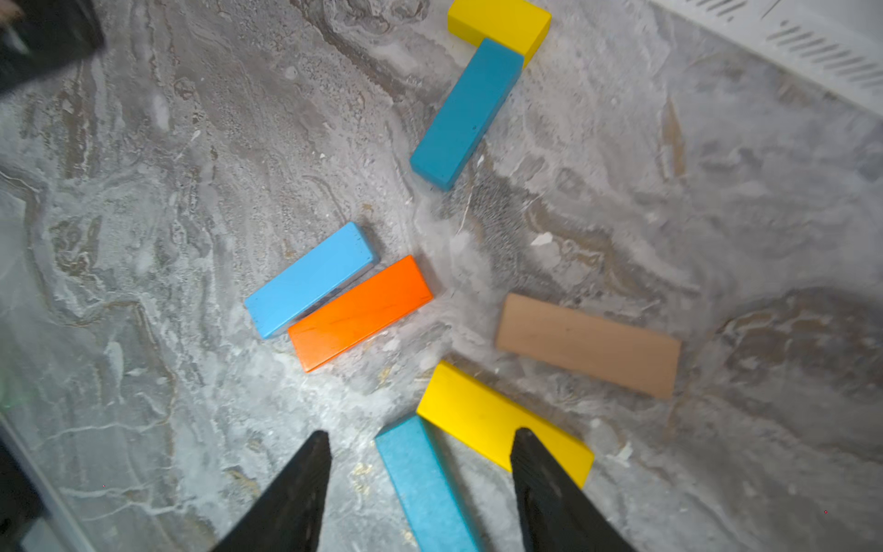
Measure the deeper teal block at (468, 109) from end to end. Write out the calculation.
Actual size ≈ 9.3 cm
Edges: (426, 179), (506, 48)
Size in the image = √((506 − 426)² + (179 − 48)²) = 153 px
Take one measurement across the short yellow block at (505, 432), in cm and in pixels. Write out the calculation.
Actual size ≈ 3.1 cm
Edges: (490, 459), (521, 406)
Size in the image = √((521 − 490)² + (459 − 406)²) = 61 px
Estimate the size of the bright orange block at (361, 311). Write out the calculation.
Actual size ≈ 8.9 cm
Edges: (295, 351), (422, 276)
Size in the image = √((422 − 295)² + (351 − 276)²) = 147 px
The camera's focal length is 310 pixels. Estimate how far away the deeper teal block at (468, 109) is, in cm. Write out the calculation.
Depth = focal length × actual size ÷ size in the image = 310 × 9.3 ÷ 153 = 18.8 cm
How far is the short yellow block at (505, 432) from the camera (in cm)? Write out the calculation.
Depth = focal length × actual size ÷ size in the image = 310 × 3.1 ÷ 61 = 15.8 cm
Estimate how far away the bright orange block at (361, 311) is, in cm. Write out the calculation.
Depth = focal length × actual size ÷ size in the image = 310 × 8.9 ÷ 147 = 18.8 cm
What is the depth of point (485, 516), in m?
0.18
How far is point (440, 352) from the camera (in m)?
0.19
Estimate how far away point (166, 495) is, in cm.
20.4
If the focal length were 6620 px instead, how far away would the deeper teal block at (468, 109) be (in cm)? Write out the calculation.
Depth = focal length × actual size ÷ size in the image = 6620 × 9.3 ÷ 153 = 402.4 cm
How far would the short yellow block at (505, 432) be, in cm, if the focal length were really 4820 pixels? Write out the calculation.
Depth = focal length × actual size ÷ size in the image = 4820 × 3.1 ÷ 61 = 245.0 cm
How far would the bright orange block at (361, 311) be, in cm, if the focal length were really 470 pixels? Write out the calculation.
Depth = focal length × actual size ÷ size in the image = 470 × 8.9 ÷ 147 = 28.5 cm
